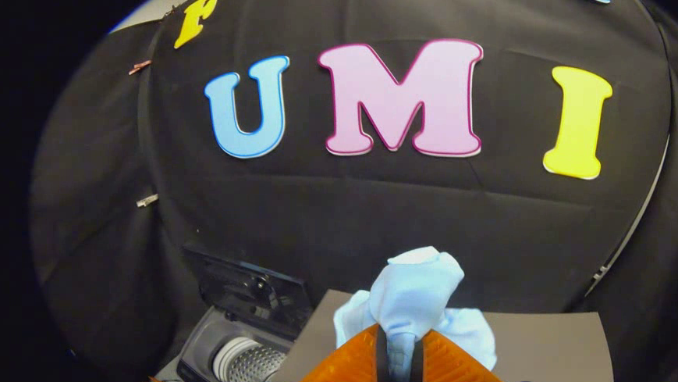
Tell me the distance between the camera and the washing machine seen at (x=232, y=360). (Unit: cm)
50.0

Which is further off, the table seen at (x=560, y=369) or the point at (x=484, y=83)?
point at (x=484, y=83)

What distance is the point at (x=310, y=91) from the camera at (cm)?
57.7

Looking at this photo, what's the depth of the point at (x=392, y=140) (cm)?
55.3

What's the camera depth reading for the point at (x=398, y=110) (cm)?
51.8

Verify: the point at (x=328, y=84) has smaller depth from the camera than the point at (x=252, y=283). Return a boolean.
false

